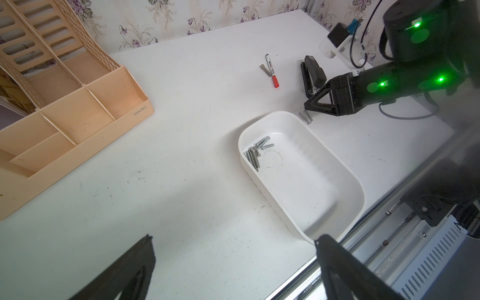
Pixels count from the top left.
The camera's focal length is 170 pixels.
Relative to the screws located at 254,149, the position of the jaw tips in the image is lower.
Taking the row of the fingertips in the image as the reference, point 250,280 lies below it.
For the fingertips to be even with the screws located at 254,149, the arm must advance 292 mm.
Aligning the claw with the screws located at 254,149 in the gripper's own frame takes 40 mm to the right and 95 mm down.
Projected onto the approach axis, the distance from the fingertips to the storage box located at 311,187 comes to 231 mm.
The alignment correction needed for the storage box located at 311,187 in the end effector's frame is 163 mm to the right and 151 mm down.
